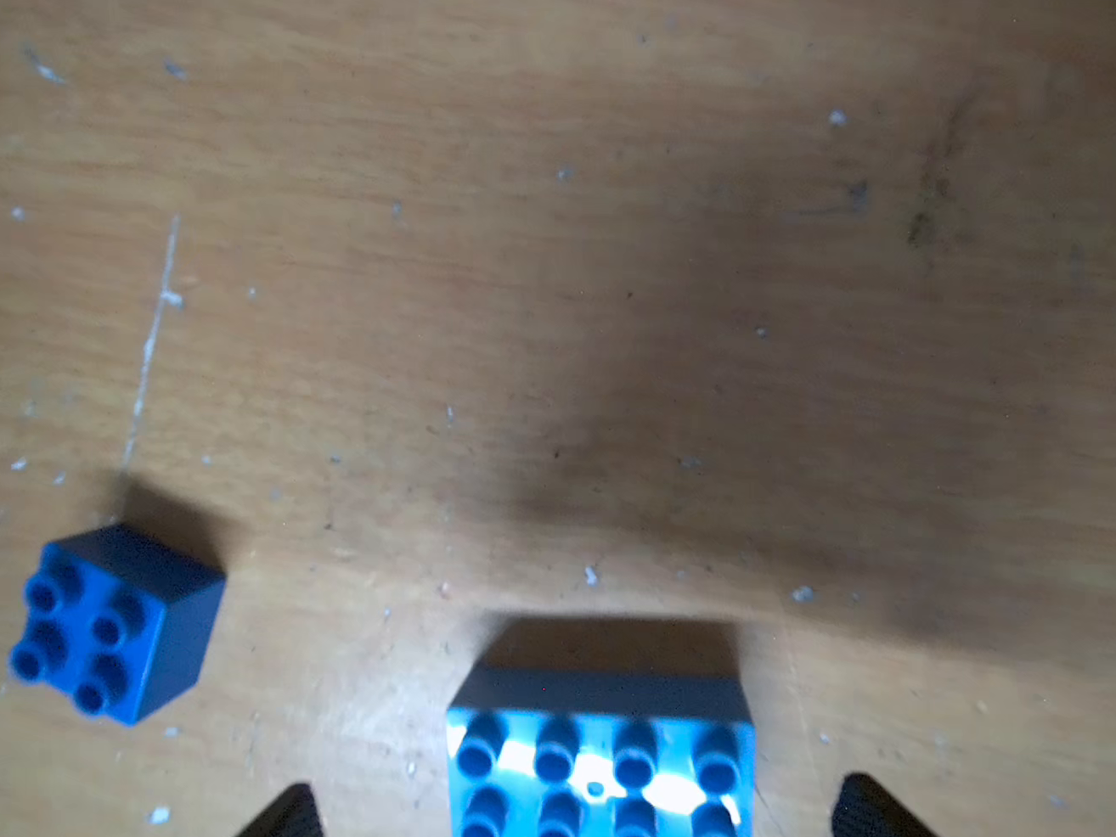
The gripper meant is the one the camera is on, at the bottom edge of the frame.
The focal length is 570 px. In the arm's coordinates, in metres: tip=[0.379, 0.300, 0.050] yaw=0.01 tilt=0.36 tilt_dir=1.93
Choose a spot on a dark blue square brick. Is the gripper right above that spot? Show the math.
Dark blue square brick: at (121, 601)
Going straight down, the gripper lands at: (580, 737)
Error right in the picture ≈ -0.102 m
Error up in the picture ≈ 0.022 m
Picture right, in the arm's axes = (cos(yaw), sin(yaw)) = (cos(0.01), sin(0.01)) = (1.000, 0.010)
Picture up, in the arm's axes = (-sin(yaw), cos(yaw)) = (-0.010, 1.000)
Move = error right · picture right + error up · picture up = -0.102 · (1.000, 0.010) + 0.022 · (-0.010, 1.000) = (-0.102, 0.021) m
Goal = tip + move = (0.379, 0.300) + (-0.102, 0.021) = (0.277, 0.321) m
Distance to move = √((-0.102)² + 0.021²) = 0.104 m
Lined up (within 0.02 m)? 0.104 ≥ 0.02, so no
